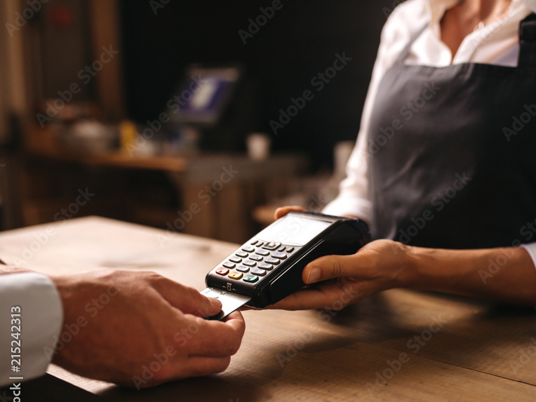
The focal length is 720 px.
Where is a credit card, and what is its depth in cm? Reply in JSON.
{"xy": [226, 302], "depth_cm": 67.4}
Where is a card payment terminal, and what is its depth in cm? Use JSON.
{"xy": [280, 258], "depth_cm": 69.2}
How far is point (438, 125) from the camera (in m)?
0.905
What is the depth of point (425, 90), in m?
0.930
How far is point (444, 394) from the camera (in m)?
0.596
